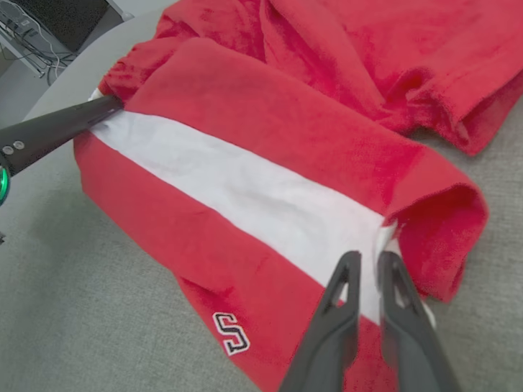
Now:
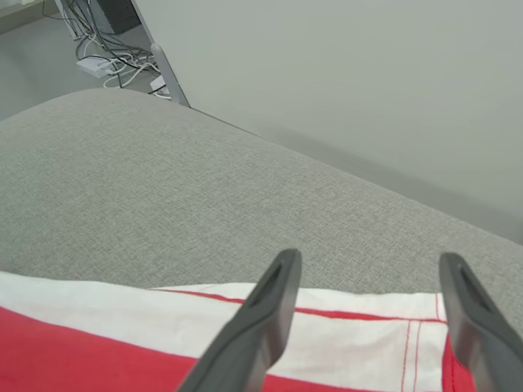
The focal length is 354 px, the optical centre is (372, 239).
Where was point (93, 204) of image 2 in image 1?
hidden
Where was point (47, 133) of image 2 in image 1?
[108, 45]
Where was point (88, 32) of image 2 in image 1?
[49, 62]
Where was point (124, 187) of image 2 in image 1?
hidden
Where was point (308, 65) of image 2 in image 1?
out of view
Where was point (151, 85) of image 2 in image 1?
hidden
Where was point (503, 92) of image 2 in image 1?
out of view
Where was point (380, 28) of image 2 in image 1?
out of view
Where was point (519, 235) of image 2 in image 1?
hidden
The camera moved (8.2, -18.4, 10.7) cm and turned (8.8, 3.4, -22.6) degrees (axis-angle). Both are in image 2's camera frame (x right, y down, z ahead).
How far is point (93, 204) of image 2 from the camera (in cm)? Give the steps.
In image 1: hidden, so can't triangulate
Depth by eye ≈ 26.0 cm
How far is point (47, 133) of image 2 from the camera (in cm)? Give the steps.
In image 1: (108, 45)
Lens distortion: too large to triangulate
Depth by eye ≈ 35.3 cm
